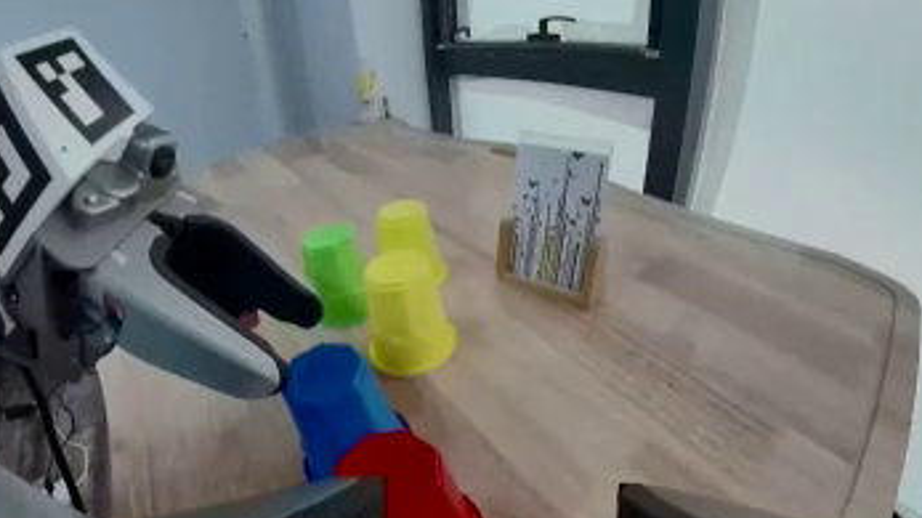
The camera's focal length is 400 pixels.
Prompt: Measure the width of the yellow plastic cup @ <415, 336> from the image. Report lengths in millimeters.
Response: 54 mm

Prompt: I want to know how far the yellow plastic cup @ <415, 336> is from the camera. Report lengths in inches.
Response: 11.6 in

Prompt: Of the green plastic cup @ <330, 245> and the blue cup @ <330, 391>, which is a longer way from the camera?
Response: the green plastic cup

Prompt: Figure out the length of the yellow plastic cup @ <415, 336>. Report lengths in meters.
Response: 0.094 m

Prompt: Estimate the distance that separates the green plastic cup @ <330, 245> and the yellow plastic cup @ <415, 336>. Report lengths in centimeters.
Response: 11.2 cm

